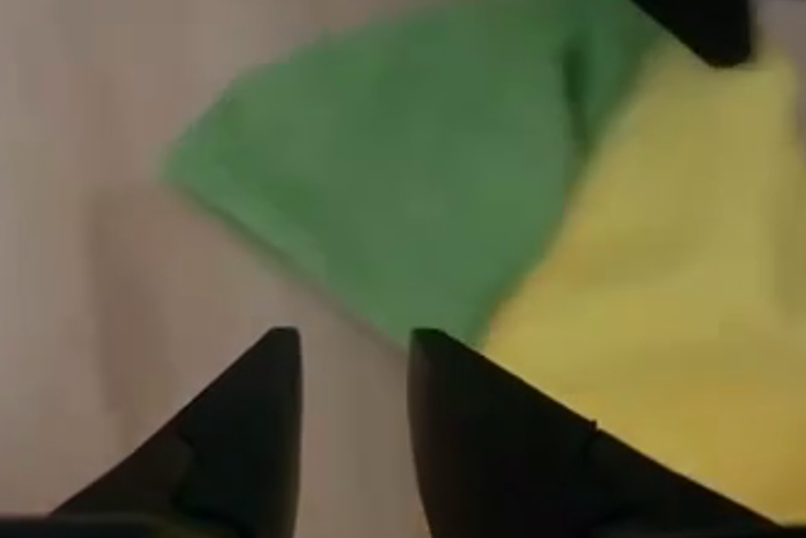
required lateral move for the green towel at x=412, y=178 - right
